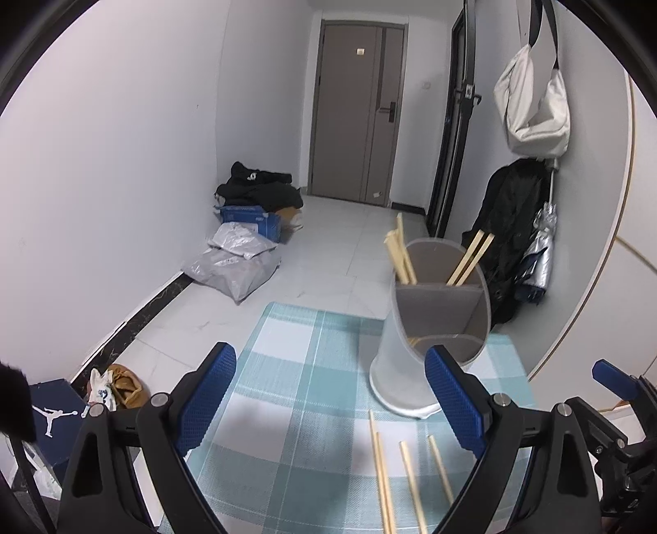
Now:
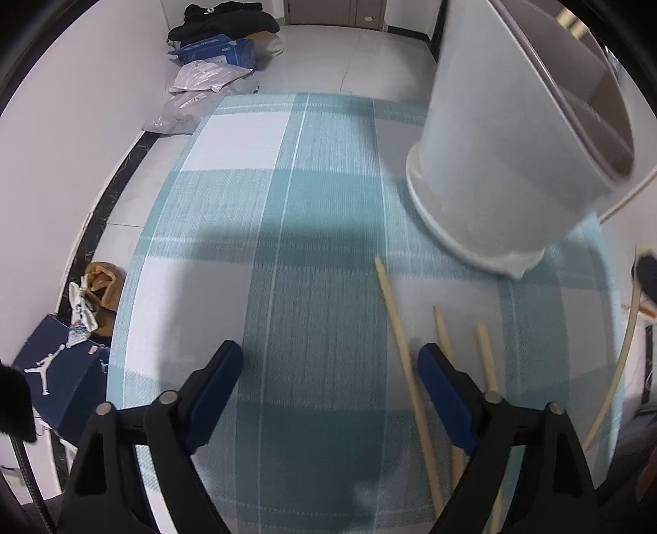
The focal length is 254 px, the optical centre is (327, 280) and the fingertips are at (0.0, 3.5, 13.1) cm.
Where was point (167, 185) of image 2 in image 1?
[243, 357]
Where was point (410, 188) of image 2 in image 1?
[370, 379]
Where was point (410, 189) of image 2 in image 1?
[370, 379]
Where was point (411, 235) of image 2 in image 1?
[369, 402]
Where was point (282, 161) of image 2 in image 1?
[308, 359]
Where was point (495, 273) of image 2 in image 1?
[414, 417]
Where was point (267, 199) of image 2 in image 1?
[300, 380]
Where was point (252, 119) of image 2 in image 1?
[291, 326]
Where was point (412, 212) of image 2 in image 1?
[371, 390]
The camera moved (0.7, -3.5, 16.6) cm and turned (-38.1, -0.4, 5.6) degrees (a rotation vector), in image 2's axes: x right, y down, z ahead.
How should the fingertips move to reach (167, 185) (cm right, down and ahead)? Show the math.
In image 1: (243, 357)
Lens distortion: too large to triangulate
Depth by eye ≈ 15.0 cm
Right of the camera ≈ -11.8 cm
Down from the camera ≈ -7.0 cm
Offset = (right, down, depth) − fingertips = (-11.8, -7.0, 15.0) − (0.0, 3.5, 13.1) = (-11.8, -10.5, 1.9) cm
Would the fingertips close on that exact spot? no
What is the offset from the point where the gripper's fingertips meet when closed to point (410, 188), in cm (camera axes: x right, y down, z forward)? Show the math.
In image 1: (370, 379)
Lens distortion: too large to triangulate
Depth by eye ≈ 13.7 cm
Right of the camera ≈ 4.9 cm
Down from the camera ≈ -5.4 cm
Offset = (right, down, depth) − fingertips = (4.9, -5.4, 13.7) − (0.0, 3.5, 13.1) = (4.9, -8.9, 0.6) cm
Would the fingertips close on that exact spot? no
